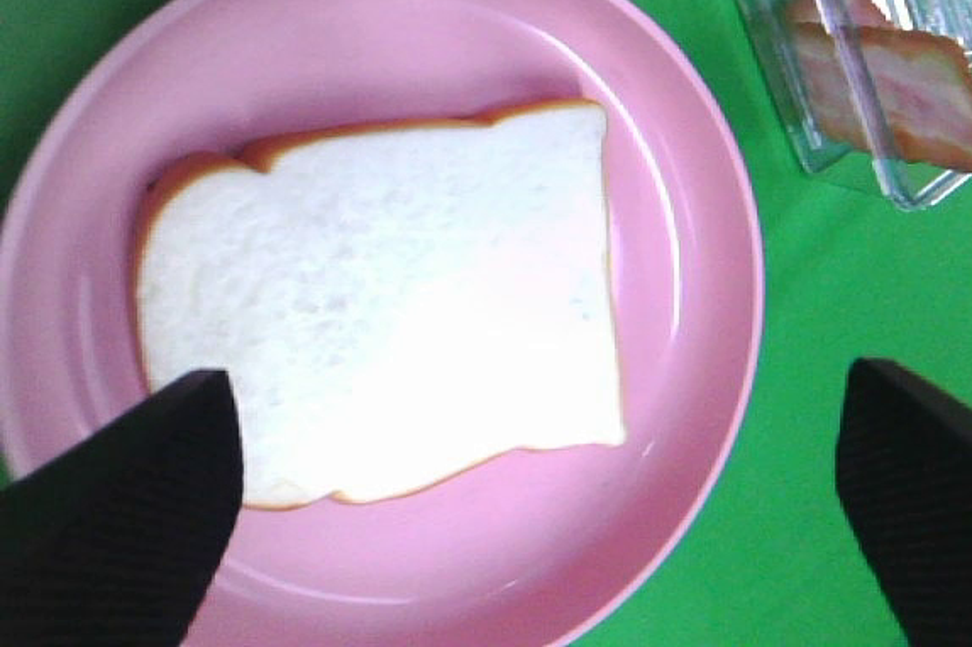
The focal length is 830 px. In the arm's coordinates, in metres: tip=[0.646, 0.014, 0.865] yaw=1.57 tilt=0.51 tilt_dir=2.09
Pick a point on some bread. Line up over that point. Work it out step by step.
Bread: at (393, 287)
Where the gripper would land: (351, 279)
Offset right in the image ≈ 0.011 m
Offset up in the image ≈ -0.002 m
Image right, in the arm's axes = (cos(yaw), sin(yaw)) = (cos(1.57), sin(1.57)) = (0.001, 1.000)
Image up, in the arm's axes = (-sin(yaw), cos(yaw)) = (-1.000, 0.001)
Move = offset right × image right + offset up × image up = 0.011 × (0.001, 1.000) + (-0.002) × (-1.000, 0.001) = (0.002, 0.011) m
Goal = tip + move = (0.646, 0.014) + (0.002, 0.011) = (0.648, 0.025) m
Distance to move = √(0.002² + 0.011²) = 0.011 m
Already lined up (within 0.02 m)? 0.011 < 0.02, so yes
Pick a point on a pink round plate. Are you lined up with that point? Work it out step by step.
Pink round plate: at (370, 24)
Where the gripper would land: (351, 279)
Offset right in the image ≈ 0.009 m
Offset up in the image ≈ 0.066 m
Image right, in the arm's axes = (cos(yaw), sin(yaw)) = (cos(1.57), sin(1.57)) = (0.001, 1.000)
Image up, in the arm's axes = (-sin(yaw), cos(yaw)) = (-1.000, 0.001)
Move = offset right × image right + offset up × image up = 0.009 × (0.001, 1.000) + 0.066 × (-1.000, 0.001) = (-0.066, 0.009) m
Goal = tip + move = (0.646, 0.014) + (-0.066, 0.009) = (0.580, 0.023) m
Distance to move = √((-0.066)² + 0.009²) = 0.067 m
Lined up (within 0.02 m)? 0.067 ≥ 0.02, so no
